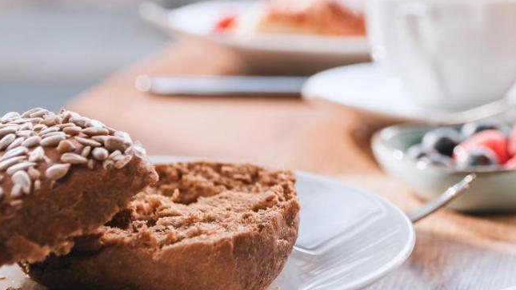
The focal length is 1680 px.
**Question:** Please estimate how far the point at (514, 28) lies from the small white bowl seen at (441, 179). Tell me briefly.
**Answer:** About 16 centimeters.

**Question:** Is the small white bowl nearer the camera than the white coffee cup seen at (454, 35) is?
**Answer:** Yes.

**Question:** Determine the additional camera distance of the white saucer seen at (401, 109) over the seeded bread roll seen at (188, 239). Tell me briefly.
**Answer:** Estimated 27 centimeters.

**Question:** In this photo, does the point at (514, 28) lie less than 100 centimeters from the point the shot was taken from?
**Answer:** Yes.

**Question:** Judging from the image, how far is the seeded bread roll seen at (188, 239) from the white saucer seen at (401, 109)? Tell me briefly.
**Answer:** roughly 28 centimeters

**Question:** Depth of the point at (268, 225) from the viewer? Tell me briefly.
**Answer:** About 60 centimeters from the camera.

